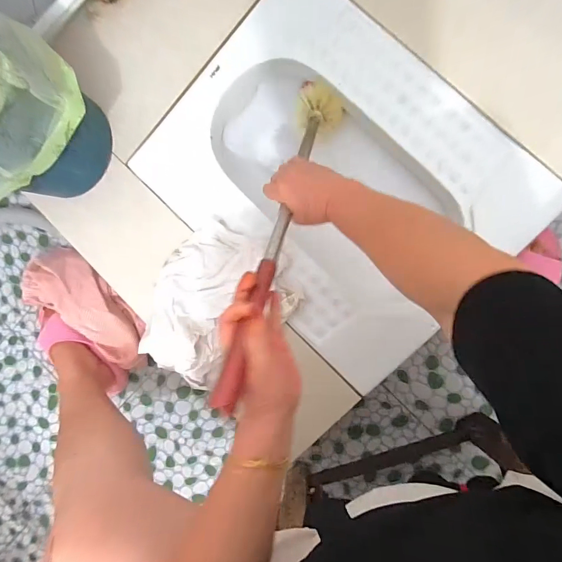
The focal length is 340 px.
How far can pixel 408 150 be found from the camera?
52.5cm

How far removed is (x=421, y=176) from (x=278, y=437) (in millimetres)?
445

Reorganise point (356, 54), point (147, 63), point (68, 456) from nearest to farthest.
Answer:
point (68, 456), point (356, 54), point (147, 63)

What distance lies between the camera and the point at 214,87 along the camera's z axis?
571 millimetres

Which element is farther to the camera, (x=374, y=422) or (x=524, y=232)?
(x=374, y=422)

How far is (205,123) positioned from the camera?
1.899ft

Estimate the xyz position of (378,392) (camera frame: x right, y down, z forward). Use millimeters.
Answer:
(192, 219, 669)

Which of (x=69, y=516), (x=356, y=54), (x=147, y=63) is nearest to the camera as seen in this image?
(x=69, y=516)

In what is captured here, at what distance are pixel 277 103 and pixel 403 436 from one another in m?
0.706

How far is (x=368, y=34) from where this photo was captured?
526 mm

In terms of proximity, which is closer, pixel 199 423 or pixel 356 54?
pixel 356 54

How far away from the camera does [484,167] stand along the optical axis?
50.2 cm

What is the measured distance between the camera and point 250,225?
58.6 centimetres

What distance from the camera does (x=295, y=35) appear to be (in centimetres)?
55.1

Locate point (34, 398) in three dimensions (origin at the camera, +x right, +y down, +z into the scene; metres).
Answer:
(-0.564, 0.269, 0.771)

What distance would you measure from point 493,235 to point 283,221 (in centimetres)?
32.4

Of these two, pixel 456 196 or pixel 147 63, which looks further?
pixel 147 63

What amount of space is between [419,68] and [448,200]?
202 mm

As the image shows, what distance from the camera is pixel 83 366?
0.651m

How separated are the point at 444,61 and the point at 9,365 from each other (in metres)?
1.069

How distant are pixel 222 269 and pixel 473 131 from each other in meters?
0.430

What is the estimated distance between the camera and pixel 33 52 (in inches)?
16.40

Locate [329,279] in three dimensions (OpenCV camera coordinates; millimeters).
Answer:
(79, -2, 555)
